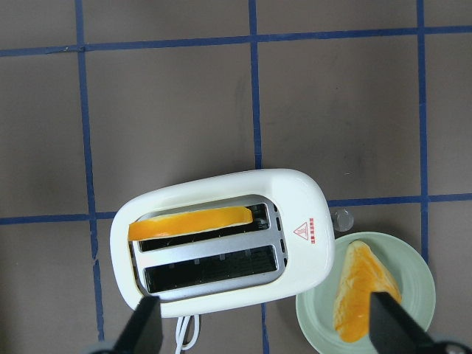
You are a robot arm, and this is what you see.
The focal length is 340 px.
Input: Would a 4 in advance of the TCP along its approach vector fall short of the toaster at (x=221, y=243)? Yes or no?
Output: Yes.
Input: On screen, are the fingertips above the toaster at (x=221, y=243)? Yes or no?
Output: No.
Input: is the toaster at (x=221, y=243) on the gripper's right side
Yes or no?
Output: No.
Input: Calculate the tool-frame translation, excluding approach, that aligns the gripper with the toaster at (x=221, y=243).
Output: Left by 1.1 in, then down by 0.9 in.
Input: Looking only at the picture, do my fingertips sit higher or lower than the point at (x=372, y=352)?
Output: Higher.
